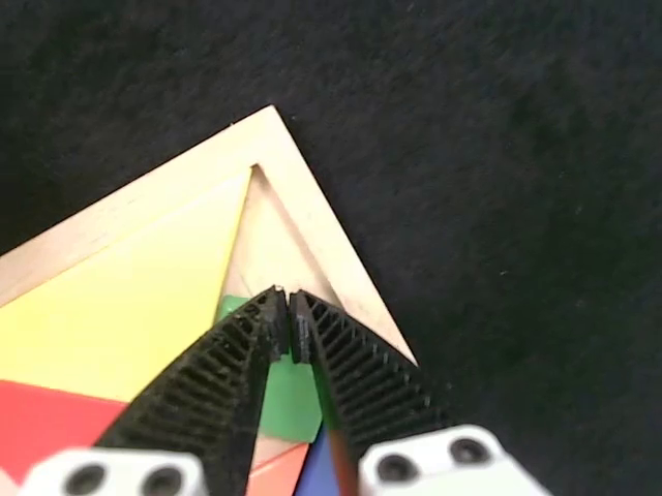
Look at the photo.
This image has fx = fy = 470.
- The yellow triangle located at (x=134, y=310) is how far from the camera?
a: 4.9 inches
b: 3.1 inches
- a
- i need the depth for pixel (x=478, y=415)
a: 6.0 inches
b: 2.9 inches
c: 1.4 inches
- a
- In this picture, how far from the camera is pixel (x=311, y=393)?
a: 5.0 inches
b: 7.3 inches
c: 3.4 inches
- a
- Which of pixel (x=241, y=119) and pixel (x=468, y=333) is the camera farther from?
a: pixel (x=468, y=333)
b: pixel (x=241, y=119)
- a
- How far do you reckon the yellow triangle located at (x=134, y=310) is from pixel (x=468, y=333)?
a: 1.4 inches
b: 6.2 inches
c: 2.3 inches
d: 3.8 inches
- d
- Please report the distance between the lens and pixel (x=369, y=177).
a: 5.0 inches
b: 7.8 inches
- a
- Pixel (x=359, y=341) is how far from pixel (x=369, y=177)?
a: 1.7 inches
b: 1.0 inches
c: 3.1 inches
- a
